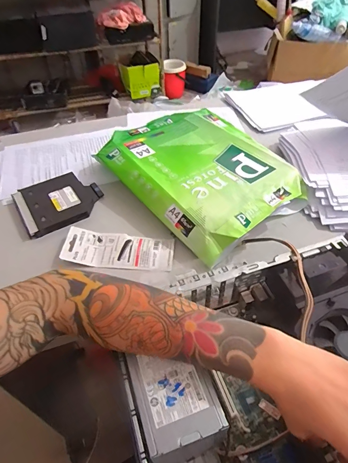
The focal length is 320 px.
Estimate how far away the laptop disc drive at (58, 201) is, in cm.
62.0
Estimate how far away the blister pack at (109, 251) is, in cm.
53.3
